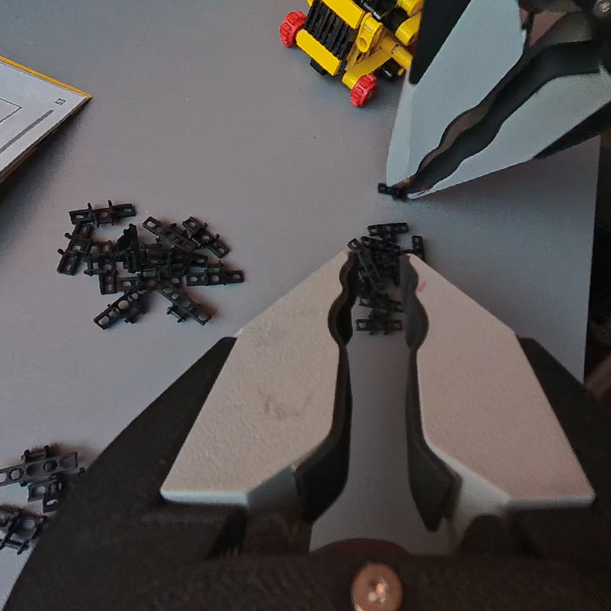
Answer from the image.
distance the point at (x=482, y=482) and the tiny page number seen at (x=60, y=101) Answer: 210 millimetres
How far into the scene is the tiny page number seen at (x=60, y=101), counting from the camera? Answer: 191 millimetres
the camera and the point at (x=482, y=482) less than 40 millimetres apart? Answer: no
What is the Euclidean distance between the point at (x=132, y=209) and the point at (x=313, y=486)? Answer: 146 millimetres
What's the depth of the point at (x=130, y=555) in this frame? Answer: 63 millimetres
